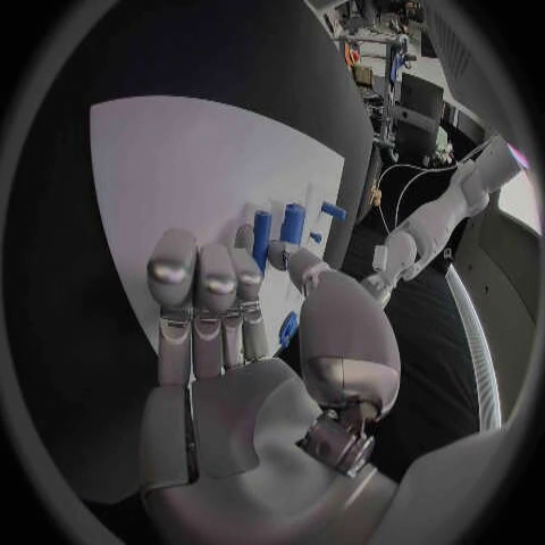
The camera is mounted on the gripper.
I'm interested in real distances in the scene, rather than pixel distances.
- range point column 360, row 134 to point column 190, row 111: 45.4 cm.
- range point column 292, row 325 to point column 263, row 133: 30.7 cm.
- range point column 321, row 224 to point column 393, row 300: 160.9 cm.
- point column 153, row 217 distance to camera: 7.9 cm.
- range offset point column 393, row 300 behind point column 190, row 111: 122.1 cm.
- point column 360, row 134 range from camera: 31.6 cm.
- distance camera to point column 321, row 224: 28.7 cm.
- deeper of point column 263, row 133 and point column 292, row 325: Point column 292, row 325.
